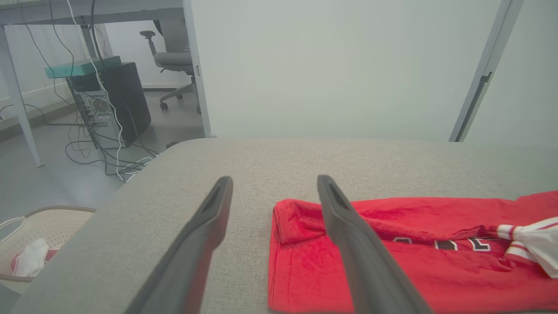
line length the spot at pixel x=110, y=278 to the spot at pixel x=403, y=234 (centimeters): 34.1
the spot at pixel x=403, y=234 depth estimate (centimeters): 25.0
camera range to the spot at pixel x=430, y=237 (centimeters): 24.6
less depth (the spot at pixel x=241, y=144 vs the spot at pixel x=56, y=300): spot at pixel x=56, y=300
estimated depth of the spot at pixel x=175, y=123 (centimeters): 194.8
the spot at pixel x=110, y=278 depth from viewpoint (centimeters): 23.0
